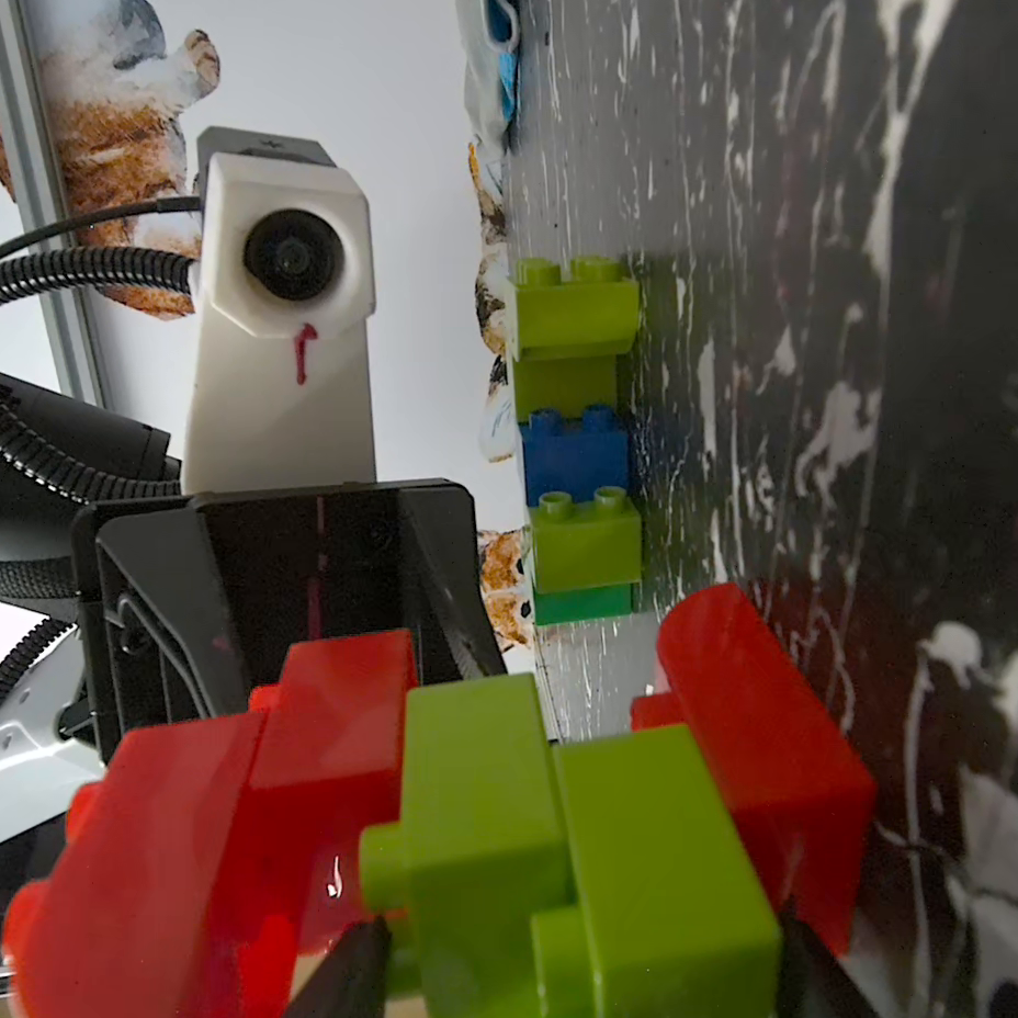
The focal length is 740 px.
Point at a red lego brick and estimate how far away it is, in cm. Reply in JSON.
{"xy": [785, 768], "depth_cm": 9.1}
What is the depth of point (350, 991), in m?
0.08
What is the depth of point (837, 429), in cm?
8.8
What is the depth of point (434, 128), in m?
0.72
